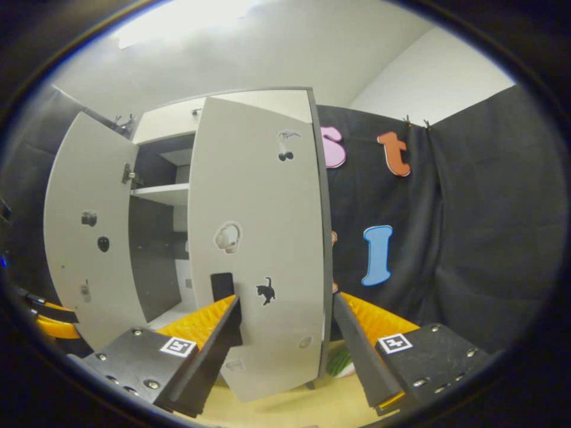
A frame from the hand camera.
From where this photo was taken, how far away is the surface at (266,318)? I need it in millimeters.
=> 317 millimeters
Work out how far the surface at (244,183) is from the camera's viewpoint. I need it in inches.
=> 13 inches
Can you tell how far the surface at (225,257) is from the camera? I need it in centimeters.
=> 30 centimeters
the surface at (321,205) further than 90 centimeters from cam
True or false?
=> false
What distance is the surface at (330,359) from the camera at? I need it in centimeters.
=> 54 centimeters
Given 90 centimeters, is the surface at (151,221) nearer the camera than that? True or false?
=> true
